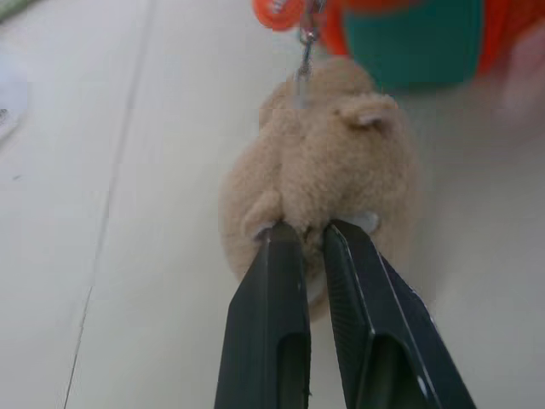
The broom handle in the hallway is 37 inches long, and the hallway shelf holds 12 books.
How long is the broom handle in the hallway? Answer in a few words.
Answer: 37 inches
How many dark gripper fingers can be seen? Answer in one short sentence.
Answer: Two dark gripper fingers can be seen.
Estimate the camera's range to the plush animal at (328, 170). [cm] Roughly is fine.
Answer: about 9 cm
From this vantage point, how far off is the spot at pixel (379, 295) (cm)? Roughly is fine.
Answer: about 6 cm
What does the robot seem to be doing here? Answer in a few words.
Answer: Picking up a fluffy toy
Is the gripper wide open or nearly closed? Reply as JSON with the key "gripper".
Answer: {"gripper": "nearly closed"}
